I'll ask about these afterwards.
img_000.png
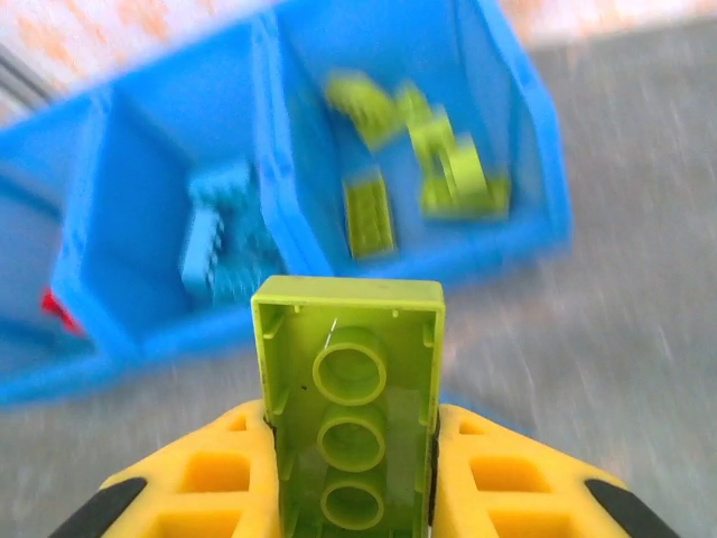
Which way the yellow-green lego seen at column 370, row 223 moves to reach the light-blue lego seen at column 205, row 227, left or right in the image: left.
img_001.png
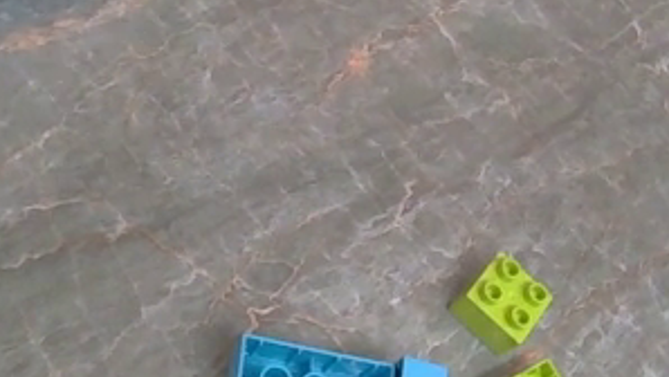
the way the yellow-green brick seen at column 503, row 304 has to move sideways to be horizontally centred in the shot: left.
